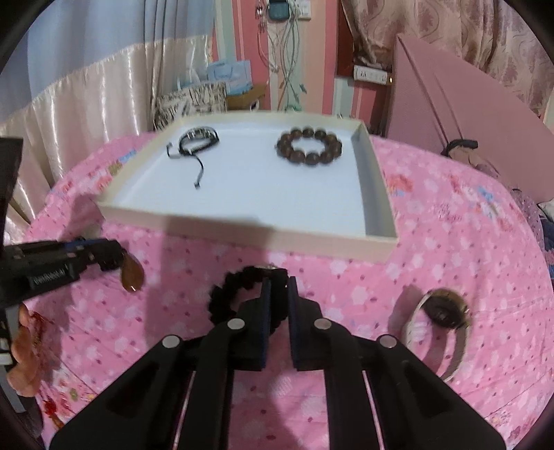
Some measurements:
The 3D distance between pixel (385, 231) and pixel (200, 152) comes to 10.8 in.
In the real scene, pixel (164, 223) and pixel (408, 156) are separated by 13.6 in, point to point.
Looking through the camera, pixel (164, 223) is about 7.3 in away.
Pixel (408, 156) sits deeper in the scene than pixel (106, 269), by 4.5 in.
